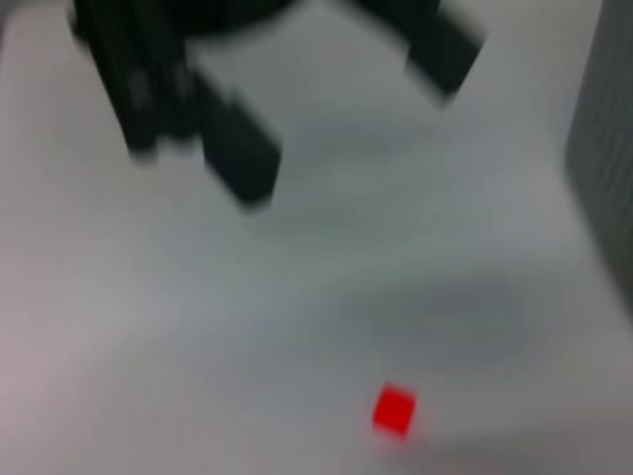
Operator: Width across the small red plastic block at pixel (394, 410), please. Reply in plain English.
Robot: Approximately 1.6 cm.
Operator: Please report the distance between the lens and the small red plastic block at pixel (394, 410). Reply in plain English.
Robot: I'd say 25.9 cm.
